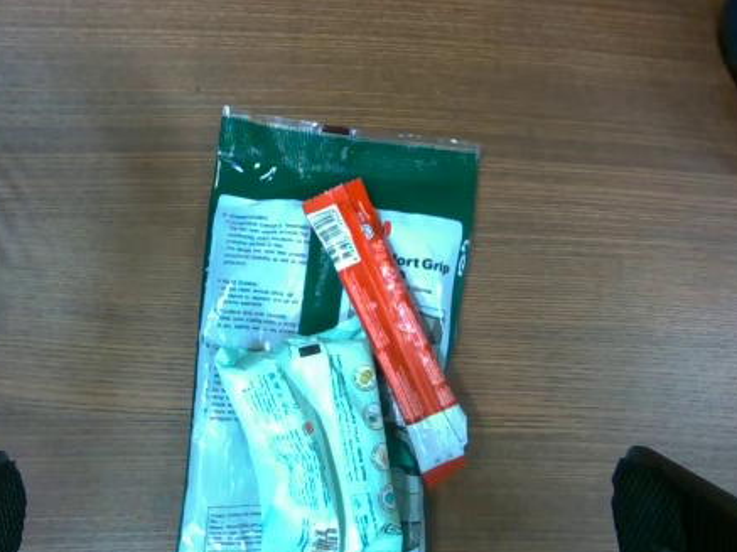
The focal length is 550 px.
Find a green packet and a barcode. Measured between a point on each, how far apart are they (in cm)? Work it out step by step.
Green packet: pixel (274, 297), depth ~ 28.2 cm
Barcode: pixel (326, 220), depth ~ 27.4 cm
Offset across the image ~ 4.7 cm
Depth offset = 28.2 - 27.4 = 0.8 cm
Distance = sqrt(offset across the image**2 + depth offset**2) = sqrt(4.7**2 + 0.8**2) = 4.8 cm
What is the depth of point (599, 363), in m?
0.307
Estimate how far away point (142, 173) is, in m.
0.294
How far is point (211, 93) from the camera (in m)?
0.298
